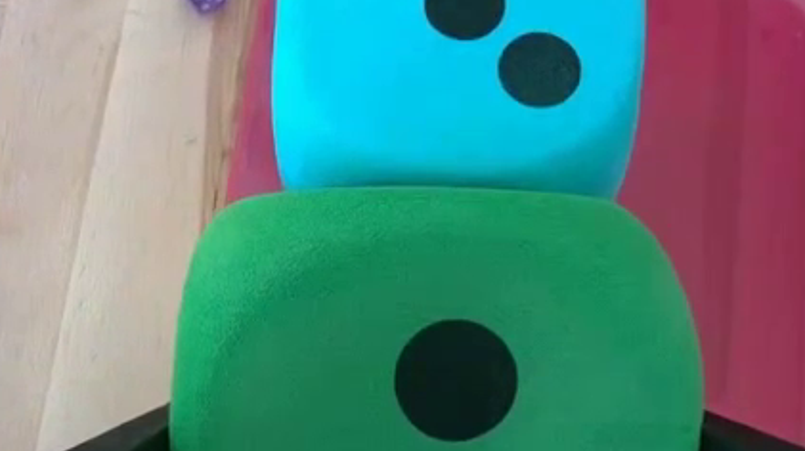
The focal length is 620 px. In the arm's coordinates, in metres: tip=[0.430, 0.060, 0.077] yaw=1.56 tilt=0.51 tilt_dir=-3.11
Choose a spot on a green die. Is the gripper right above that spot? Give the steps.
Green die: at (435, 413)
Going straight down, the gripper lands at: (427, 420)
Gap right in the picture ≈ 0.000 m
Gap up in the picture ≈ 0.002 m
Picture right, in the arm's axes = (cos(yaw), sin(yaw)) = (cos(1.56), sin(1.56)) = (0.011, 1.000)
Picture up, in the arm's axes = (-sin(yaw), cos(yaw)) = (-1.000, 0.011)
Move = gap right * picture right + gap up * picture up = 0.000 * (0.011, 1.000) + 0.002 * (-1.000, 0.011) = (-0.002, 0.000) m
Target = tip + move = (0.430, 0.060) + (-0.002, 0.000) = (0.428, 0.060) m
Distance to move = sqrt((-0.002)^2 + 0.000^2) = 0.002 m
Lined up (within 0.02 m)? 0.002 < 0.02, so yes
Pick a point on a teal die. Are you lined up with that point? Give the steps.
Teal die: at (456, 69)
Going straight down, the gripper lands at: (427, 420)
Gap right in the picture ≈ 0.007 m
Gap up in the picture ≈ 0.072 m
Picture right, in the arm's axes = (cos(yaw), sin(yaw)) = (cos(1.56), sin(1.56)) = (0.011, 1.000)
Picture up, in the arm's axes = (-sin(yaw), cos(yaw)) = (-1.000, 0.011)
Move = gap right * picture right + gap up * picture up = 0.007 * (0.011, 1.000) + 0.072 * (-1.000, 0.011) = (-0.072, 0.008) m
Target = tip + move = (0.430, 0.060) + (-0.072, 0.008) = (0.358, 0.068) m
Distance to move = sqrt((-0.072)^2 + 0.008^2) = 0.072 m
Lined up (within 0.02 m)? 0.072 >= 0.02, so no
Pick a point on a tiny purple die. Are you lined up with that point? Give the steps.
Tiny purple die: at (209, 0)
Going straight down, the gripper lands at: (427, 420)
Gap right in the picture ≈ -0.070 m
Gap up in the picture ≈ 0.145 m
Picture right, in the arm's axes = (cos(yaw), sin(yaw)) = (cos(1.56), sin(1.56)) = (0.011, 1.000)
Picture up, in the arm's axes = (-sin(yaw), cos(yaw)) = (-1.000, 0.011)
Move = gap right * picture right + gap up * picture up = -0.070 * (0.011, 1.000) + 0.145 * (-1.000, 0.011) = (-0.146, -0.068) m
Target = tip + move = (0.430, 0.060) + (-0.146, -0.068) = (0.284, -0.008) m
Distance to move = sqrt((-0.146)^2 + (-0.068)^2) = 0.161 m
Lined up (within 0.02 m)? 0.161 >= 0.02, so no
